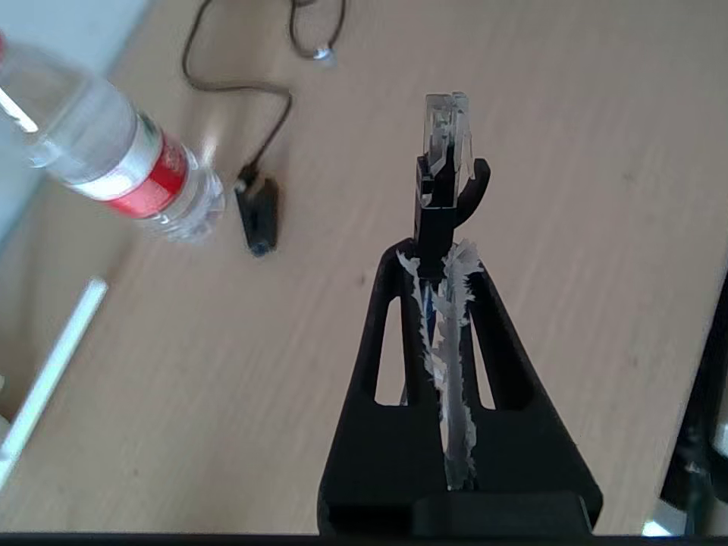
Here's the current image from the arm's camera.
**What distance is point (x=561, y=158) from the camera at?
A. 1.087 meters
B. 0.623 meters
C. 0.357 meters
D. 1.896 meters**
C.

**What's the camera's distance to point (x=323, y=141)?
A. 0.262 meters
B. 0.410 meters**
B.

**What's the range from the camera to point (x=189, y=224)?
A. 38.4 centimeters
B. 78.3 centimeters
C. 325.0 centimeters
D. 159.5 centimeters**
A.

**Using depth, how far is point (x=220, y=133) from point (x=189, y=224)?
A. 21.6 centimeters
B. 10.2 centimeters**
B.

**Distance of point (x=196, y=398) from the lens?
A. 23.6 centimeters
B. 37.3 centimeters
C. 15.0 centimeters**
B.

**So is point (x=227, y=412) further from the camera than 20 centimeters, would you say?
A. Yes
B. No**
A.

